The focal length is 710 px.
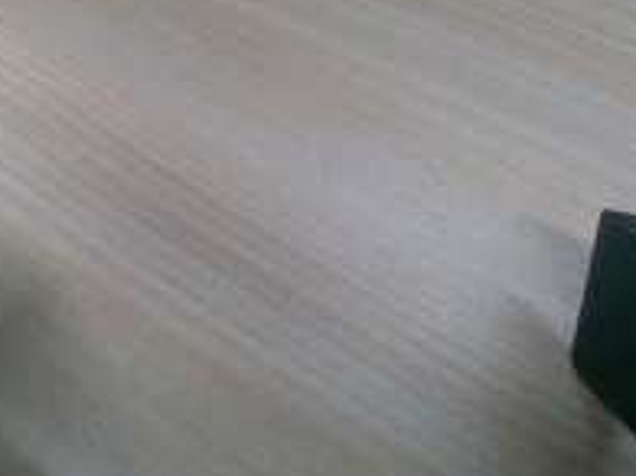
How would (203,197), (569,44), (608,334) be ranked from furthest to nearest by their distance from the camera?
(569,44) > (203,197) > (608,334)

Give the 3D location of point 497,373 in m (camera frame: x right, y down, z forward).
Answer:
(0.024, 0.019, 0.107)

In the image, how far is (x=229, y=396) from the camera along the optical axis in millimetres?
99

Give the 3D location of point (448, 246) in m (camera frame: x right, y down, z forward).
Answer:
(0.019, 0.001, 0.114)

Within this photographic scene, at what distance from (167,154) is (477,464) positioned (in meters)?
0.064

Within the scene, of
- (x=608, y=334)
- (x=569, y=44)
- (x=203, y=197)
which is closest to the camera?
(x=608, y=334)

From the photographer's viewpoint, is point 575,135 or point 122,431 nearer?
point 122,431

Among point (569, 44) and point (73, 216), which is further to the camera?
point (569, 44)

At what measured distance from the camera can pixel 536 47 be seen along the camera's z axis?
13.2 cm

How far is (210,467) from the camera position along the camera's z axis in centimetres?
9.5

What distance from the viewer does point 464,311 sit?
0.361ft

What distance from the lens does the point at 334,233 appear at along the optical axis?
0.112 metres

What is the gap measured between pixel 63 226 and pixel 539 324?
7.2 centimetres

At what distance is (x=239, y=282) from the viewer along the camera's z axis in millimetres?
106

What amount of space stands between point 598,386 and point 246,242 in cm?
5.1

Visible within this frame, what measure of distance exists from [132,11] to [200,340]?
62 mm

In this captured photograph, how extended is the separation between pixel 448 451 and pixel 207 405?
0.033 metres

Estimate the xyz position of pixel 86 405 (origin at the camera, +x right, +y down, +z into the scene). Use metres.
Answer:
(-0.032, 0.023, 0.095)

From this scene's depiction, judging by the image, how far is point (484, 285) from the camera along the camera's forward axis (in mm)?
112

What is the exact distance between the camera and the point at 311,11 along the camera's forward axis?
0.129m

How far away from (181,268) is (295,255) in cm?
1.7

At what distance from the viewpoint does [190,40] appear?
0.123 metres

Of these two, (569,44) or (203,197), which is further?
(569,44)
